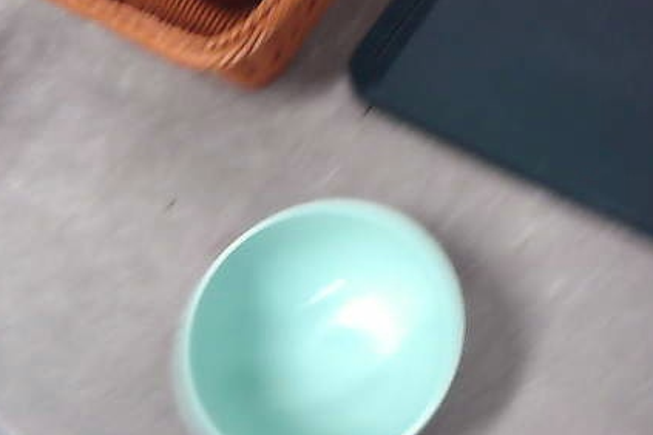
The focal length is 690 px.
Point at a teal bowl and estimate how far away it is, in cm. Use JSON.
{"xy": [321, 333], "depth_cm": 34.6}
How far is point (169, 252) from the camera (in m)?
0.391
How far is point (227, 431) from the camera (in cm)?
29.3
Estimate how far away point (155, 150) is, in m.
0.422
